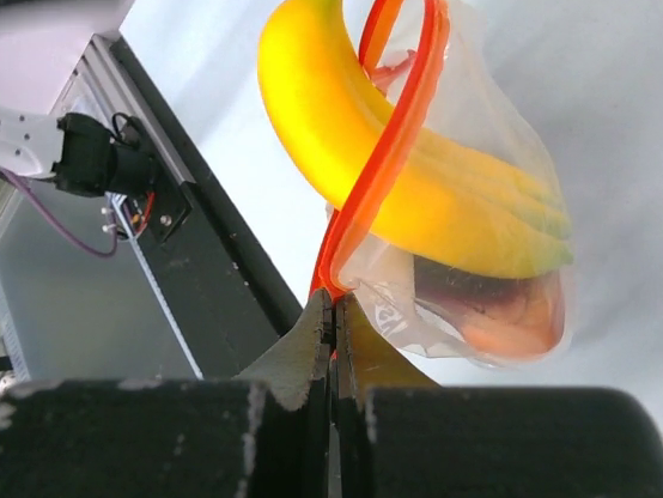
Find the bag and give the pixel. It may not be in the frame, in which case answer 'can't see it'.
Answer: (479, 89)
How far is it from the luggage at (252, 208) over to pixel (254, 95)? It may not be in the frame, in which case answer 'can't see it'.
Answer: can't see it
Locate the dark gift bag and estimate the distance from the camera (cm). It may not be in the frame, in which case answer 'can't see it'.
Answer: can't see it
